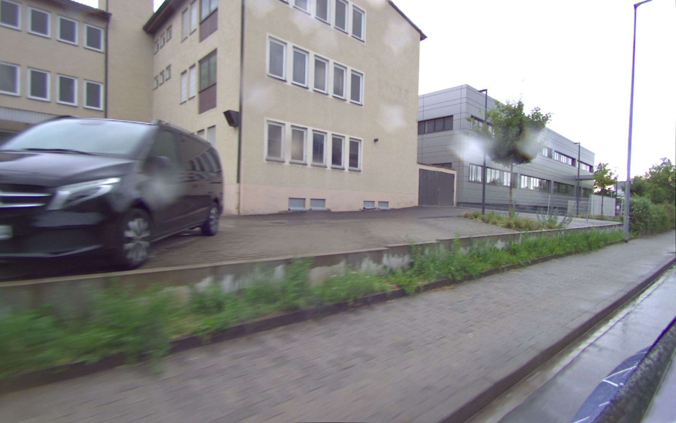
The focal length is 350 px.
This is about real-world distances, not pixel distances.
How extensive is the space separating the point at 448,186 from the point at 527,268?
17631mm

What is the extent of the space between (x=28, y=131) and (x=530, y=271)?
8.86 meters

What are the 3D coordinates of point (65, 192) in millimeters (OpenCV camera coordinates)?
(-2538, -134, 3310)

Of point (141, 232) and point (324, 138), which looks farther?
point (324, 138)

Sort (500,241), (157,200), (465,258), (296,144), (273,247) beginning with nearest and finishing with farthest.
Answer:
(157,200) → (273,247) → (465,258) → (500,241) → (296,144)

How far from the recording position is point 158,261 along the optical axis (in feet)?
14.6

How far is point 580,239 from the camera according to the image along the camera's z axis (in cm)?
1087

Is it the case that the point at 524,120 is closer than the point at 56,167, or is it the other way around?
the point at 56,167

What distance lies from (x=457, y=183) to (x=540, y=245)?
56.7 ft

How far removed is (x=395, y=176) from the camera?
68.0 ft

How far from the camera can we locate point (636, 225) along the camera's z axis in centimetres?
1844

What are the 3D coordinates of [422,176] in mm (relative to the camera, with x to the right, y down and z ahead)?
(5751, -1929, 22582)

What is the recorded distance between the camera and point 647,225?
1902 centimetres

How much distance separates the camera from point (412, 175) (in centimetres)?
2186

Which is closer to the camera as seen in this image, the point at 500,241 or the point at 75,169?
the point at 75,169

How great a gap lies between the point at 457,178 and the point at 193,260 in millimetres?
24036

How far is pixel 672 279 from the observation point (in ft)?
25.2

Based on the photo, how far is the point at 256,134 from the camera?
14355mm

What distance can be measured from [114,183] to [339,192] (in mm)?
14267

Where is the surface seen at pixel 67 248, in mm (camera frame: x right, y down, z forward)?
(-2487, 372, 3266)

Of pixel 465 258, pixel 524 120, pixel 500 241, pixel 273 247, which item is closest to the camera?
pixel 273 247

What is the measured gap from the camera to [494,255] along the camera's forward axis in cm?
749

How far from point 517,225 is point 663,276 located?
156 inches
